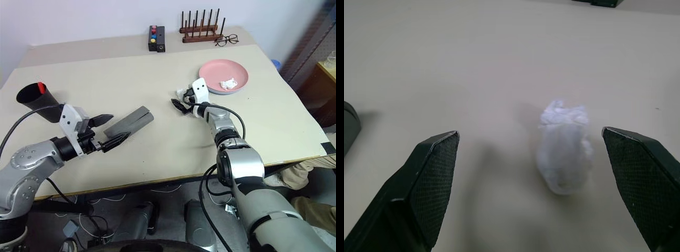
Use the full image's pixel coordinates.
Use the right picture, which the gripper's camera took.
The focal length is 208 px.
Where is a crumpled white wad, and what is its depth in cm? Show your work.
Pixel: (564, 152)
Edges: (560, 194), (569, 107)
Apparent span = √((569 - 560)² + (194 - 107)²) = 87 px
Actual span ≈ 4.9 cm
Distance from the camera = focal length × actual span / apparent span = 208 × 4.9 / 87 = 11.7 cm
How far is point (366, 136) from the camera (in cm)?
14.7
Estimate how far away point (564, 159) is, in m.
0.112
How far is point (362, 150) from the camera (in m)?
0.138
